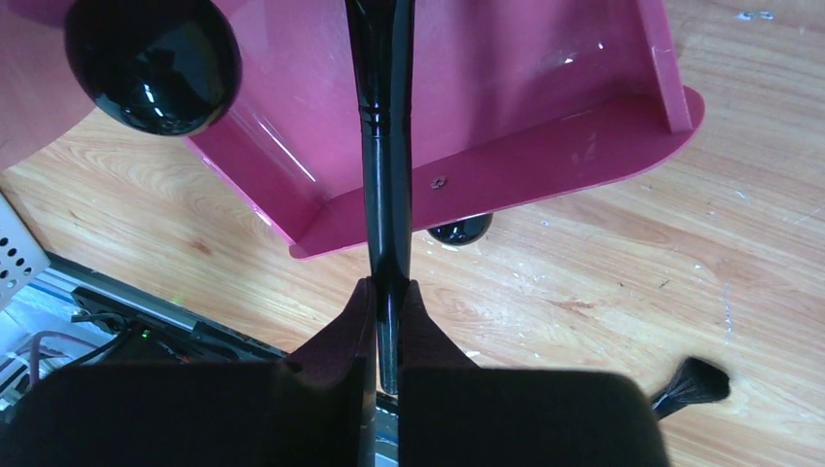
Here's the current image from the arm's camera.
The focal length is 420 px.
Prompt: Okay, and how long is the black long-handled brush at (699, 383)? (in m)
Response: 0.041

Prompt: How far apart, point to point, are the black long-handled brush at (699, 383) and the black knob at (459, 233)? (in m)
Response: 0.164

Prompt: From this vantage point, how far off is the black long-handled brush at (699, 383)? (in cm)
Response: 22.3

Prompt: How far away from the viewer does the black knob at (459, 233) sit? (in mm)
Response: 180

